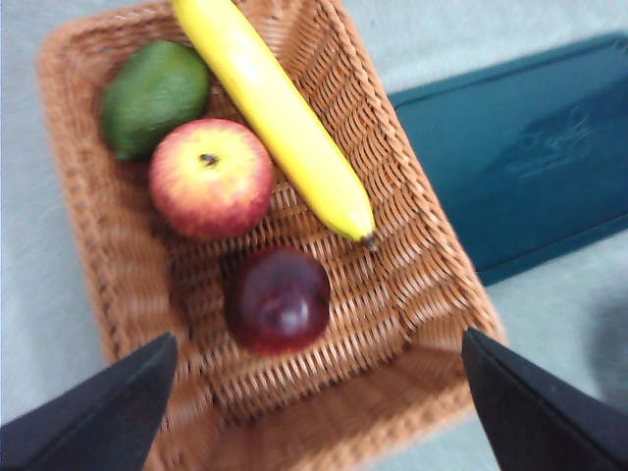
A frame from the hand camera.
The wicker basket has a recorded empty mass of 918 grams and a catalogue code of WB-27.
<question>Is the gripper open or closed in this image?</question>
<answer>Open</answer>
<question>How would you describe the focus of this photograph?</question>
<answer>Slightly soft and blurry</answer>
<question>Looking from the camera, how much further away is the surface at (457, 138) than the brown wicker basket at (411, 324)? Round it. Answer in a sentence.</question>
<answer>It's 6 cm farther away.</answer>
<question>Would the yellow banana at (280, 112) be farther from the viewpoint than the dark maroon plum at (280, 300)?</question>
<answer>Yep.</answer>
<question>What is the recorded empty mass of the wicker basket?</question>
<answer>The recorded empty mass of the wicker basket is 918 grams.</answer>
<question>From this vantage point, how far off is the red-yellow apple at (210, 177)? Round it. Answer in a sentence.</question>
<answer>Its depth is about 24 cm.</answer>
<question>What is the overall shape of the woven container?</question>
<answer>The woven container is roughly rectangular with rounded corners.</answer>
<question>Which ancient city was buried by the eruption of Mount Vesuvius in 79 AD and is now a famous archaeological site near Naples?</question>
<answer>The ancient city was Pompeii.</answer>
